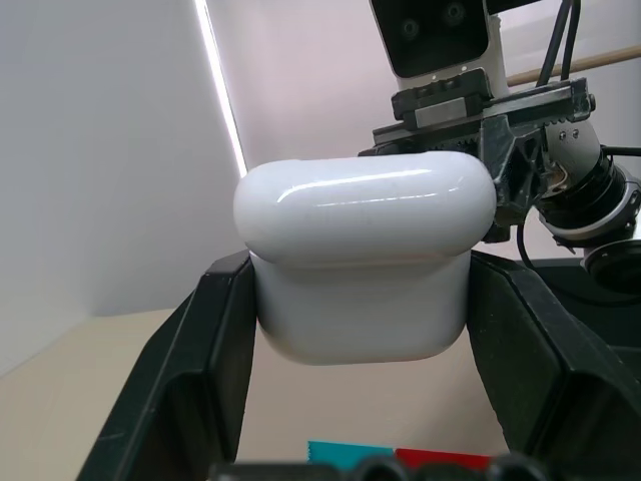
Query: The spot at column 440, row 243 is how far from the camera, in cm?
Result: 7.4
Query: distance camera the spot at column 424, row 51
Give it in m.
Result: 0.158
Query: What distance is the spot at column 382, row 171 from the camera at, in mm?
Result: 75
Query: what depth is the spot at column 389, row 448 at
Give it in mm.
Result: 302
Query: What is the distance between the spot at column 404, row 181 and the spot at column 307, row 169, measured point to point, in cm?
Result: 1.9
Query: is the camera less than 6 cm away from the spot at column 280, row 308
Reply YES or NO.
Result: NO
